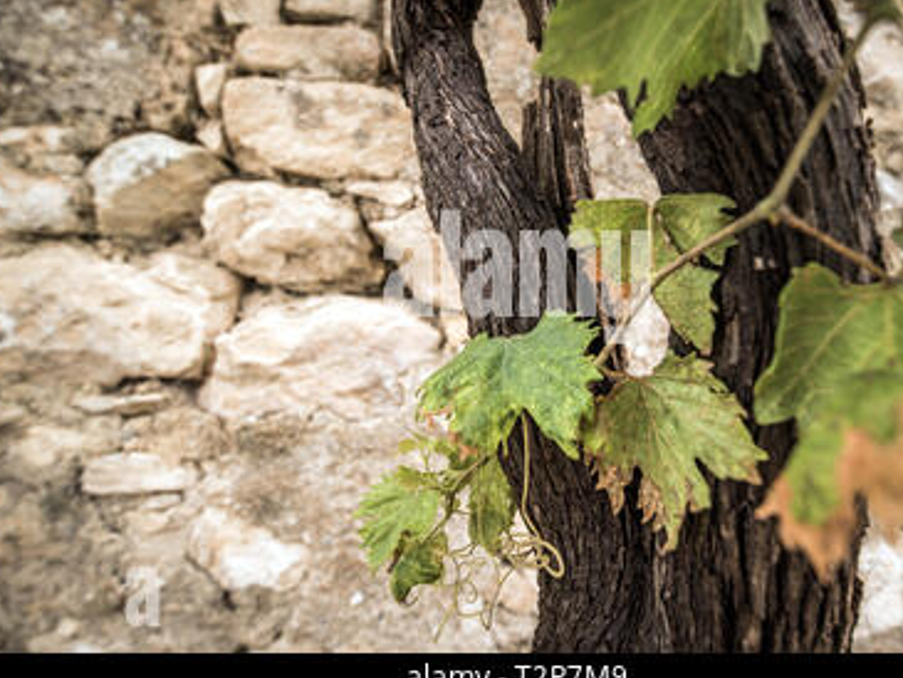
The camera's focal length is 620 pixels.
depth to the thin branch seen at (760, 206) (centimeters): 33.7
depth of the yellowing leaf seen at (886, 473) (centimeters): 25.7
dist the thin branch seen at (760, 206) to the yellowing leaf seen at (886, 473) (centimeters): 14.9
